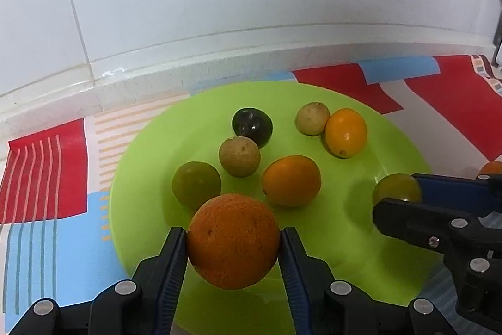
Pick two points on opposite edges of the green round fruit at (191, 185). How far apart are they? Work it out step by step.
Physical size ~ 3.0 cm
Edges: (175, 197), (216, 168)
Apparent size = sqrt((216 - 175)**2 + (197 - 168)**2) = 50 px
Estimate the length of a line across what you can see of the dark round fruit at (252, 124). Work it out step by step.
Physical size ~ 3.1 cm
Edges: (234, 115), (271, 135)
Apparent size = sqrt((271 - 234)**2 + (135 - 115)**2) = 42 px
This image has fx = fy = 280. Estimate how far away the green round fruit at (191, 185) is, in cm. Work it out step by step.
Depth = focal length * physical size / apparent size = 280 * 3.0 / 50 = 16.8 cm
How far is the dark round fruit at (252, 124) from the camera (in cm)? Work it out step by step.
Depth = focal length * physical size / apparent size = 280 * 3.1 / 42 = 20.7 cm
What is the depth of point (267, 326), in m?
0.11
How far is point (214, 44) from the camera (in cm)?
24.9
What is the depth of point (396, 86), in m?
0.28
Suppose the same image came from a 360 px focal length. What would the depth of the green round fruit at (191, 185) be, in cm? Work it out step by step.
Depth = focal length * physical size / apparent size = 360 * 3.0 / 50 = 21.6 cm
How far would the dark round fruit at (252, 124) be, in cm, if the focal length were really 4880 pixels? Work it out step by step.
Depth = focal length * physical size / apparent size = 4880 * 3.1 / 42 = 360.2 cm
